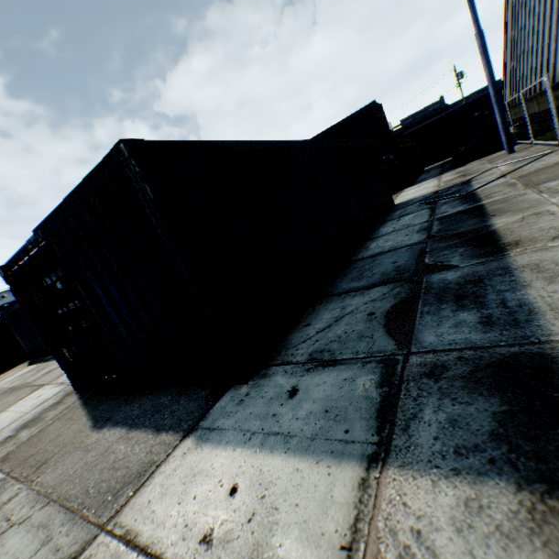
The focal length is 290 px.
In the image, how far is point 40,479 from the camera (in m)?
3.49

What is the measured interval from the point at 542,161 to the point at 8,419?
50.4 ft

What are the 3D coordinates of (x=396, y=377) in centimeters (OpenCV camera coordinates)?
(102, 84, 256)

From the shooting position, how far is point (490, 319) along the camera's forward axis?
275 cm

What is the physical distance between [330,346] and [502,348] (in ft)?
5.55

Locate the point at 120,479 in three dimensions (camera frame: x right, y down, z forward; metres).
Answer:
(-1.54, 1.93, 2.84)

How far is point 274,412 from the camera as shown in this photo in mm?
2807

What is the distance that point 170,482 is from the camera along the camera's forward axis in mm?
2512

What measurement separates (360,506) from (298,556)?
0.42 metres

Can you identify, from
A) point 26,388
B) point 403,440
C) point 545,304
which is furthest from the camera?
point 26,388

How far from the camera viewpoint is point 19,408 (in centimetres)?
724

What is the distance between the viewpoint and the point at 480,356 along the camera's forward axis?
237 cm

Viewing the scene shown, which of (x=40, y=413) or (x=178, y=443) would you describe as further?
(x=40, y=413)

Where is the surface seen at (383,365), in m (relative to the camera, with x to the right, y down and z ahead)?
(0.99, 0.81, 2.79)

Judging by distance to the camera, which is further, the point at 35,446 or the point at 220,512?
the point at 35,446

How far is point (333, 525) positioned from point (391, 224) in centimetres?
867

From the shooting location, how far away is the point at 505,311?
2.78m

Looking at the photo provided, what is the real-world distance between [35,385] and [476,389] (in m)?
11.8

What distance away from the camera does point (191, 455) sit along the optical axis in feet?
8.95

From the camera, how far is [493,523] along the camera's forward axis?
136 centimetres

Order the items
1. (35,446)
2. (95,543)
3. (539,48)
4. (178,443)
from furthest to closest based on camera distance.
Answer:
1. (539,48)
2. (35,446)
3. (178,443)
4. (95,543)

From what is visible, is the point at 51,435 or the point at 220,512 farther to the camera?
the point at 51,435

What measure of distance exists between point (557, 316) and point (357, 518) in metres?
2.26
